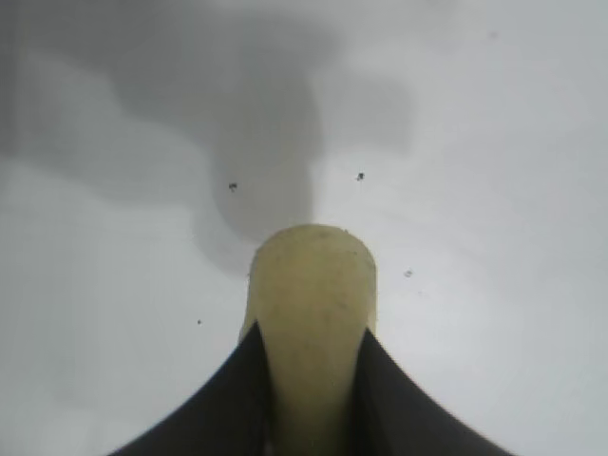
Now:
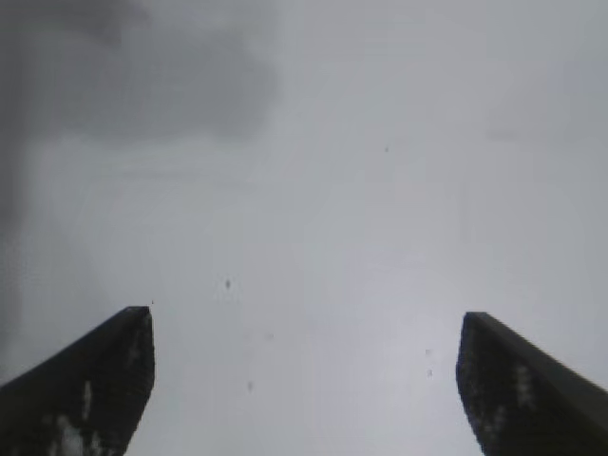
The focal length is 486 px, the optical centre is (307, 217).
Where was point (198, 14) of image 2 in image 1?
out of view
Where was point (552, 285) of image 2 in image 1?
out of view
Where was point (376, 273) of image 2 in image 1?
[581, 172]
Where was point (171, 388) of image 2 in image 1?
[220, 303]
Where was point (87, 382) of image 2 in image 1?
on the gripper
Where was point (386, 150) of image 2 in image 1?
out of view
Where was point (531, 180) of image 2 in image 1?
out of view
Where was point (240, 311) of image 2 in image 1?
[349, 201]
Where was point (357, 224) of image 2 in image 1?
[572, 84]
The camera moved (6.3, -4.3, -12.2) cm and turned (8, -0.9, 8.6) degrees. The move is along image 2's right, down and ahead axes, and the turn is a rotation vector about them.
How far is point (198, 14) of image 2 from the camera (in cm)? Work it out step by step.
Same point in image 1: out of view, so can't triangulate
Depth ≈ 29.4 cm
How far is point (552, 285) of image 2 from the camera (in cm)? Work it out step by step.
Same point in image 1: out of view, so can't triangulate
Depth ≈ 32.1 cm
